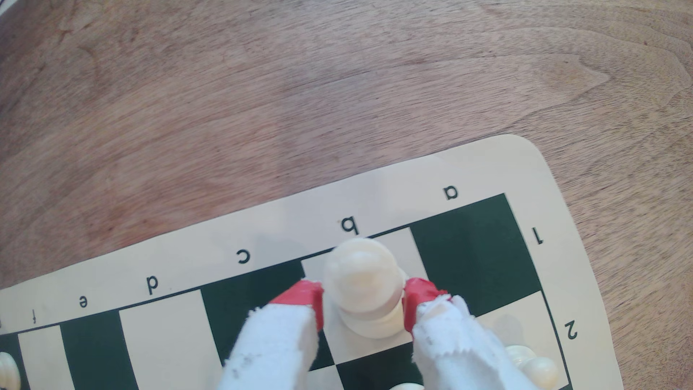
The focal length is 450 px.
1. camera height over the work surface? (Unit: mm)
about 144 mm
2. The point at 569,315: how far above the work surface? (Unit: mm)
about 0 mm
